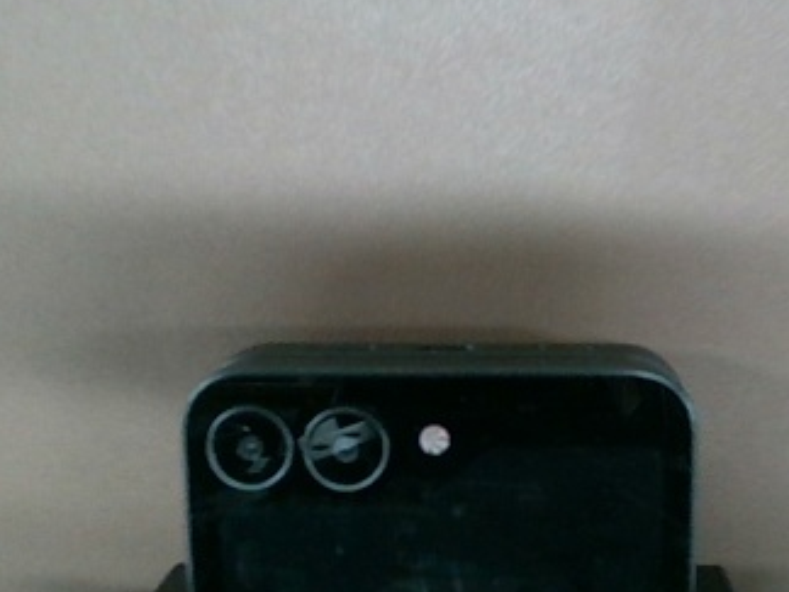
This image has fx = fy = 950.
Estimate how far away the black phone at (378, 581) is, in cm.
13.1
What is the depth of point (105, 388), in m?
0.151
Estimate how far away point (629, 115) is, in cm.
14.7
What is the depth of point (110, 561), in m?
0.155
